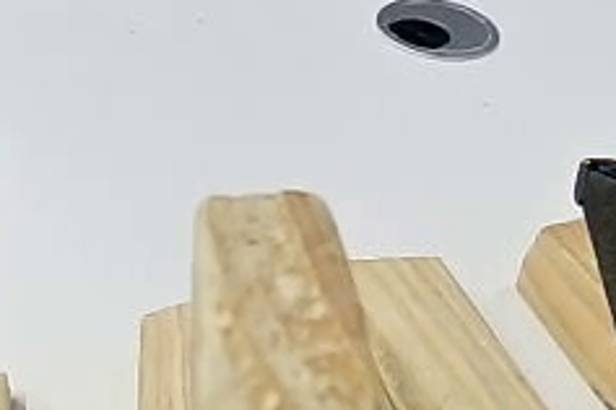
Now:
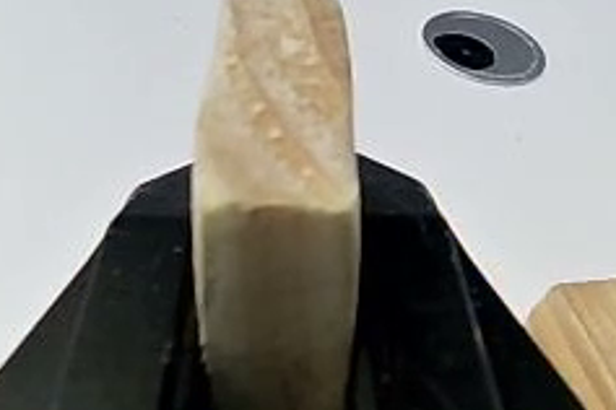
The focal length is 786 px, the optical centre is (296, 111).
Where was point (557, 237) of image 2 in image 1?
[536, 191]
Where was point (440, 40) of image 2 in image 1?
[395, 25]
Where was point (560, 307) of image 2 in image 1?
[550, 247]
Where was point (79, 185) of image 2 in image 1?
[45, 197]
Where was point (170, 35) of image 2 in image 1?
[122, 48]
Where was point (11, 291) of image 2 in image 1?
out of view
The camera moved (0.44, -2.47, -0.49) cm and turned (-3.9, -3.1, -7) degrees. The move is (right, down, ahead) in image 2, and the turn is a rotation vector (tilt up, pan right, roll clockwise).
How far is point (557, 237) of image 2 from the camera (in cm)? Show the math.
Match in image 1: (536, 191)
Lens distortion: small
With the camera's turn undone = (536, 191) rotated by (3.9, 3.1, 7) degrees = (573, 170)
Disparity in y = 170 − 237 = -67 px
Pixels from centre = 170 − 111 = 59 px
Depth = (focal length × move down − pixels from centre × move ahead) ÷ disparity = (786 × (-2.47) − 59 × (-0.49)) ÷ (-67) = (-1941.42 − (-28.91)) ÷ (-67) = -1912.51 ÷ (-67) = 28.5 cm
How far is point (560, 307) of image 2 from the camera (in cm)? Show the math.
Match in image 1: (550, 247)
Lens distortion: small
With the camera's turn undone = (550, 247) rotated by (3.9, 3.1, 7) degrees = (579, 227)
Disparity in y = 227 − 307 = -80 px
Pixels from centre = 227 − 111 = 116 px
Depth = (focal length × move down − pixels from centre × move ahead) ÷ disparity = (786 × (-2.47) − 116 × (-0.49)) ÷ (-80) = (-1941.42 − (-56.84)) ÷ (-80) = -1884.58 ÷ (-80) = 23.6 cm
